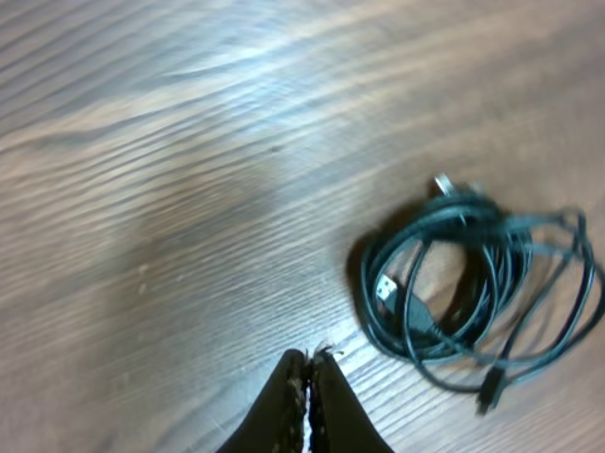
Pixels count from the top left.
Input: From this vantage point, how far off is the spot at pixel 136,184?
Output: 21.1 centimeters.
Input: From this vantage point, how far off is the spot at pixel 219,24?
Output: 20.4 centimeters.
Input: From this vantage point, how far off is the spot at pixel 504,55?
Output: 22.9 centimeters.
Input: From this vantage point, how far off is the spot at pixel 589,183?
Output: 25.2 centimeters.
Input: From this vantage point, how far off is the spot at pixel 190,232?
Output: 21.9 centimeters.
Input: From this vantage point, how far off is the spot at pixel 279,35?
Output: 20.9 centimeters.
